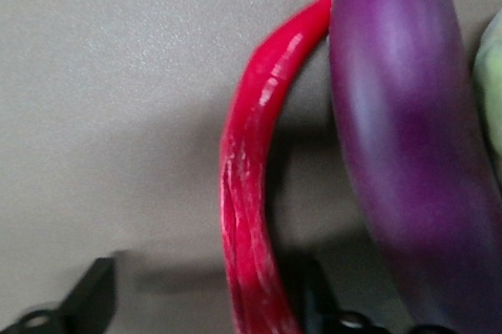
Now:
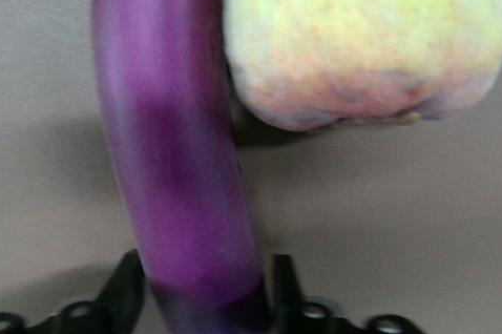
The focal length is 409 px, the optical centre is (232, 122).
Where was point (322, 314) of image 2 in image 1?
on the gripper
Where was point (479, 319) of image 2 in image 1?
out of view
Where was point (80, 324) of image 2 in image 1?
on the gripper
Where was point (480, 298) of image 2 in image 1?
out of view
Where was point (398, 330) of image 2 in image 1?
on the gripper
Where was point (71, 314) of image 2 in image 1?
on the gripper
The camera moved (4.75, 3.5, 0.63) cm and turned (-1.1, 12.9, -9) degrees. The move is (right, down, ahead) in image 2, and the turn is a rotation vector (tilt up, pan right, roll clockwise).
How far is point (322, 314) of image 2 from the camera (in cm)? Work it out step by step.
Same point in image 1: it moves with the camera, so can't triangulate
Depth by eye ≈ 11.3 cm
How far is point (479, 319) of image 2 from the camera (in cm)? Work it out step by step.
Same point in image 1: out of view, so can't triangulate
Depth by eye ≈ 18.0 cm
